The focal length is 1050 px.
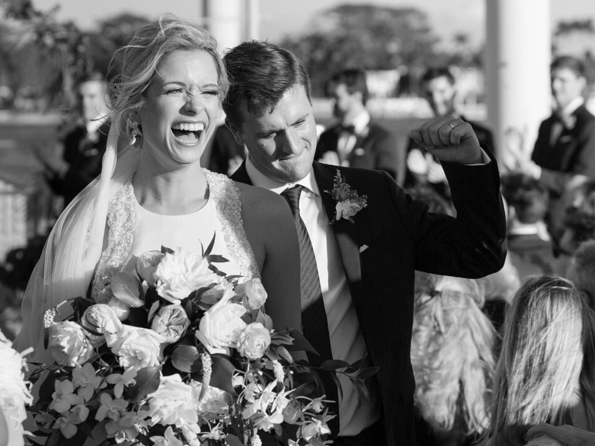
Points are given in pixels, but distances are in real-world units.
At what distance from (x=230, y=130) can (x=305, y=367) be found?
1071mm

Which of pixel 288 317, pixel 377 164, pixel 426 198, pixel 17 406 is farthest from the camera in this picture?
pixel 377 164

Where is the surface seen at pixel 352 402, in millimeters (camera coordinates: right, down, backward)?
(170, 554, -3279)

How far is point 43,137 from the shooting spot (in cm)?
6479

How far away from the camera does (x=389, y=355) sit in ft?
10.7

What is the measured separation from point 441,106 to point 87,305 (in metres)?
6.53

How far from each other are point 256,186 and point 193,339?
766mm

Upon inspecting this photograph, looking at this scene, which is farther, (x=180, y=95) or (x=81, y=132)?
(x=81, y=132)

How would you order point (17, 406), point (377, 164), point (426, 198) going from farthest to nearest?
1. point (377, 164)
2. point (426, 198)
3. point (17, 406)

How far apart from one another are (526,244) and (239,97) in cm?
346

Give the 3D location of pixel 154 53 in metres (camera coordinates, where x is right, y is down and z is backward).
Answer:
(-0.42, -0.51, -3.11)

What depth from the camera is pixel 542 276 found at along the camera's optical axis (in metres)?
3.43

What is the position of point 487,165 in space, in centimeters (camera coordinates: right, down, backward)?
(56, -17, -316)

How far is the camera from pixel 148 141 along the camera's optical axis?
317 cm

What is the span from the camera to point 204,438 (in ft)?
8.83

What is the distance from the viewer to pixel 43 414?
2.73 meters

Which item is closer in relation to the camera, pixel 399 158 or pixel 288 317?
pixel 288 317

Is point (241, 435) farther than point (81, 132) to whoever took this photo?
No

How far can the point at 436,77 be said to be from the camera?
9.09 meters

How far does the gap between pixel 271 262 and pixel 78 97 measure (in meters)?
6.19

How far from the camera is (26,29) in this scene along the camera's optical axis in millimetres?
9742

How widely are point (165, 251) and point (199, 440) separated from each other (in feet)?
1.64

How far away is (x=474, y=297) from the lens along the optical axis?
4480mm
